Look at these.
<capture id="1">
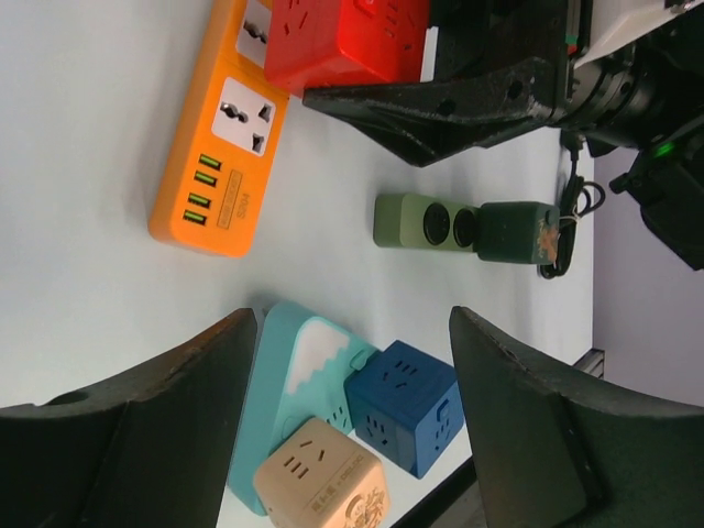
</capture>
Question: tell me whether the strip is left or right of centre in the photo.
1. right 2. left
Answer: 2. left

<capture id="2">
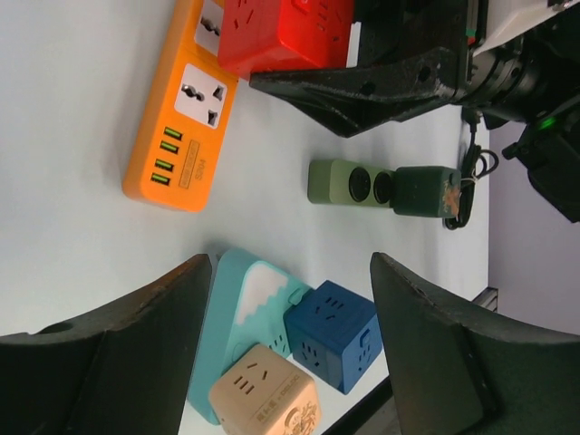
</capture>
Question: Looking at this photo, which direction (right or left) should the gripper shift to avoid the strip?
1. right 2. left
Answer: 1. right

